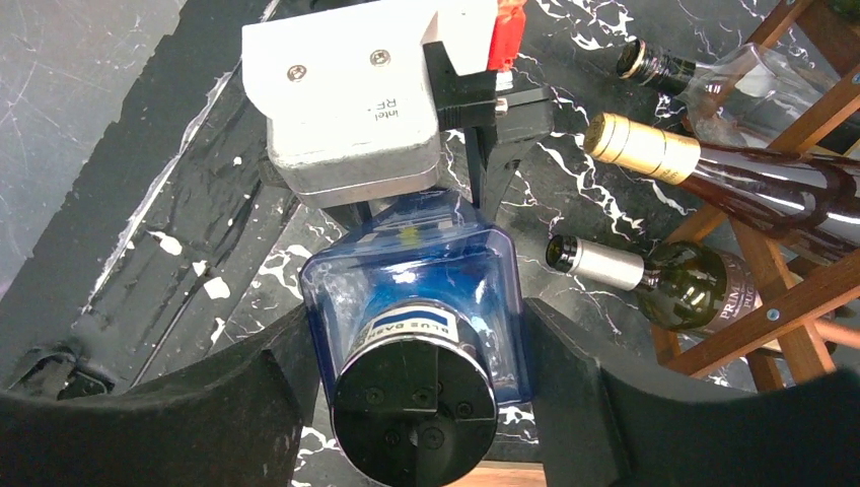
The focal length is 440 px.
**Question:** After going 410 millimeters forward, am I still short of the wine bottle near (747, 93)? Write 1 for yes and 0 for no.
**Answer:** 0

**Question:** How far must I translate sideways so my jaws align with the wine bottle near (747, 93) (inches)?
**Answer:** Right 9.4 inches

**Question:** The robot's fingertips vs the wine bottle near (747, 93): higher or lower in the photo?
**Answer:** Lower

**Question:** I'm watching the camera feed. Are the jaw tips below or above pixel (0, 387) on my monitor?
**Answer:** Above

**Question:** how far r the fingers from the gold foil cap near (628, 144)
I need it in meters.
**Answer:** Approximately 0.184 meters

